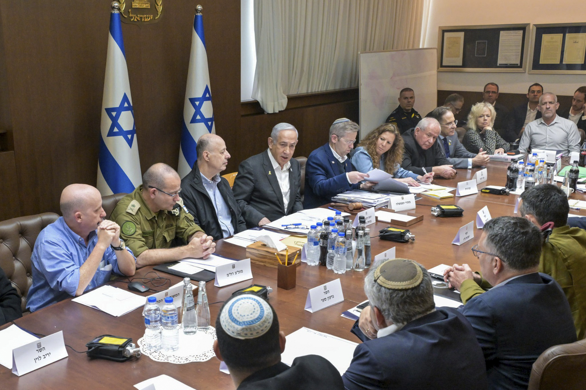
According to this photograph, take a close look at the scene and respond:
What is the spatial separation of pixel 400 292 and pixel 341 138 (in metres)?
2.96

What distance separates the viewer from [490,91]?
8.31 metres

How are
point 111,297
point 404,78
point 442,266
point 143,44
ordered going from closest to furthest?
1. point 111,297
2. point 442,266
3. point 143,44
4. point 404,78

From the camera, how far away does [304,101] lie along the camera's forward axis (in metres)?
6.78

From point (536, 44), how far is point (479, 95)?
108 centimetres

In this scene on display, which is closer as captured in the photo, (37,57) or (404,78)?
(37,57)

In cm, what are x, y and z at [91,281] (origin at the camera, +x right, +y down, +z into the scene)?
(-95, 41, 268)

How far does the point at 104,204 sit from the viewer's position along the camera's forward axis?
3.29m

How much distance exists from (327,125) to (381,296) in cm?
575

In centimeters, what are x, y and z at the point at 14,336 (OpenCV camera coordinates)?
(-101, 51, 207)

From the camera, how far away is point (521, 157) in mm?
6013

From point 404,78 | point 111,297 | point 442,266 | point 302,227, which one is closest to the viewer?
point 111,297

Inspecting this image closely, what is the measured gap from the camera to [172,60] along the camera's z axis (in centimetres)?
485

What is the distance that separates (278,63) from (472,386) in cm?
513

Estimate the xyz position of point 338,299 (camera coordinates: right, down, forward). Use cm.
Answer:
(20, 45, 242)

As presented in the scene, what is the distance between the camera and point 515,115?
813 centimetres

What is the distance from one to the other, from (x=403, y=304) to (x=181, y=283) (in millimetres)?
1021

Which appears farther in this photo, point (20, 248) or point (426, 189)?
point (426, 189)

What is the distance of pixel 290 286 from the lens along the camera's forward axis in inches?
101

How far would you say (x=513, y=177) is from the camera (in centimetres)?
463

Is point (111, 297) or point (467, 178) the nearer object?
point (111, 297)

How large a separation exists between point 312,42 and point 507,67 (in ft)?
11.4

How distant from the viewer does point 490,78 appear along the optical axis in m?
8.71
